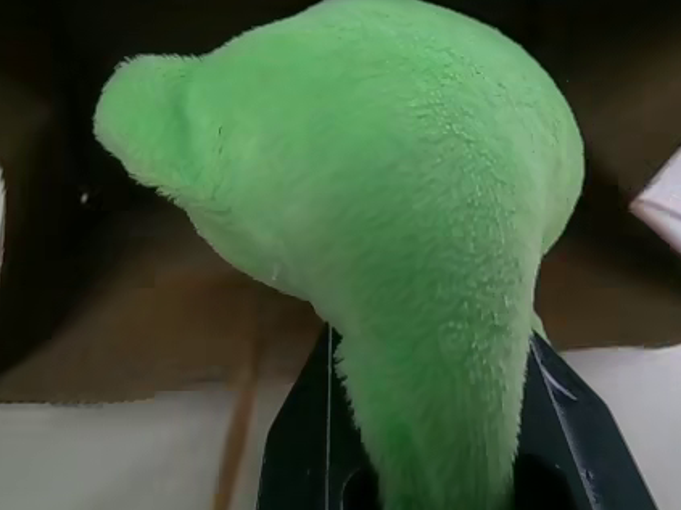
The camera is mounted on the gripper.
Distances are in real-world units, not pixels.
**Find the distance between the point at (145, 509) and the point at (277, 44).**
13.1 cm

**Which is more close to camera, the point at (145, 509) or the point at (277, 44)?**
the point at (277, 44)

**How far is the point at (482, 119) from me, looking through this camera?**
7.4 cm

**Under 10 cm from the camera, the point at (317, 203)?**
yes

